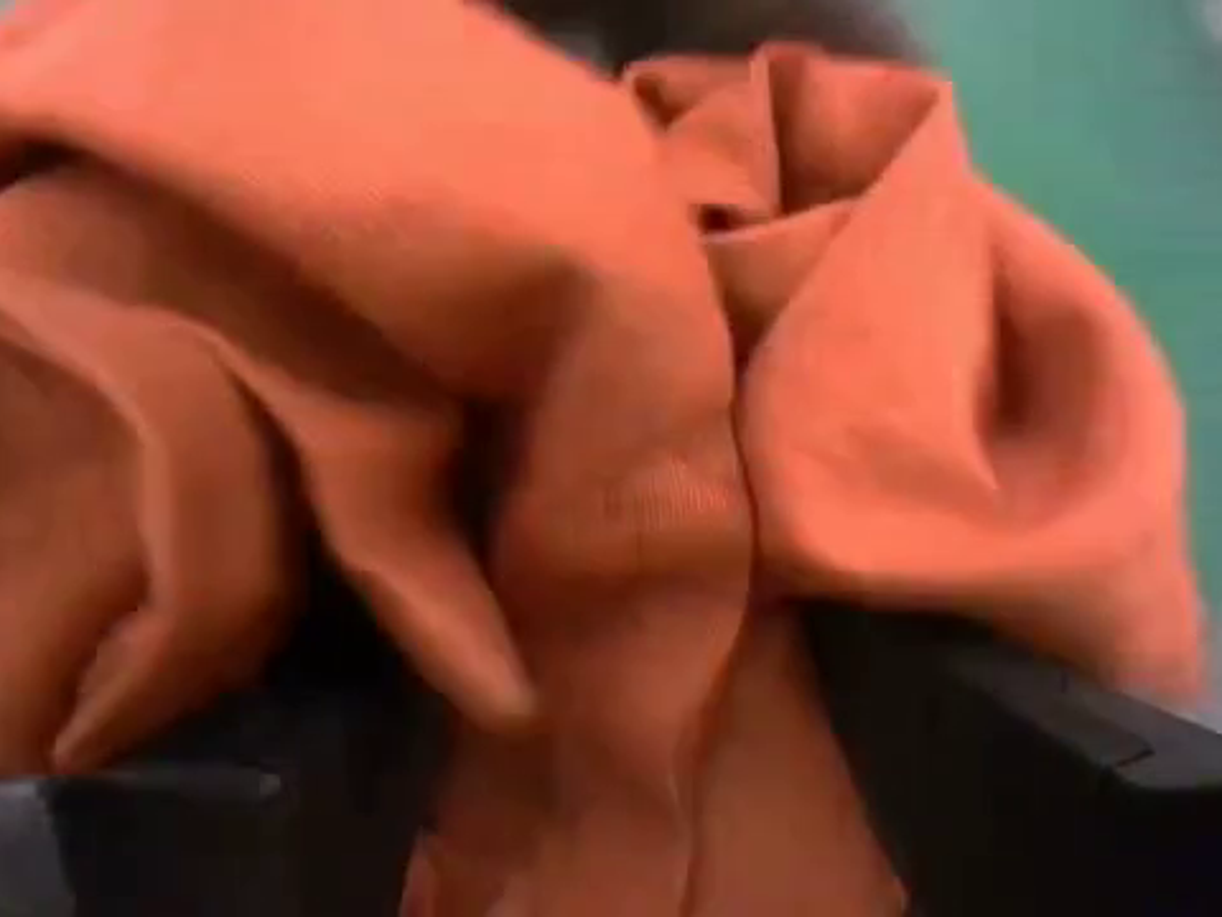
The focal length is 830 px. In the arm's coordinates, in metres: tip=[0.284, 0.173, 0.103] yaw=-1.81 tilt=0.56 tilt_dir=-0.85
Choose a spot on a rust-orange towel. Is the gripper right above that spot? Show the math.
Rust-orange towel: pixel (619, 635)
Going straight down, the gripper lands at: (629, 609)
Gap right in the picture ≈ -0.011 m
Gap up in the picture ≈ -0.001 m
Picture right, in the arm's axes = (cos(yaw), sin(yaw)) = (cos(-1.81), sin(-1.81)) = (-0.237, -0.972)
Picture up, in the arm's axes = (-sin(yaw), cos(yaw)) = (0.972, -0.237)
Move = gap right · picture right + gap up · picture up = -0.011 · (-0.237, -0.972) + (-0.001) · (0.972, -0.237) = (0.002, 0.011) m
New position = tip + move = (0.284, 0.173) + (0.002, 0.011) = (0.286, 0.184) m
Length of the move = √(0.002² + 0.011²) = 0.011 m
Lined up (within 0.02 m)? 0.011 < 0.02, so yes
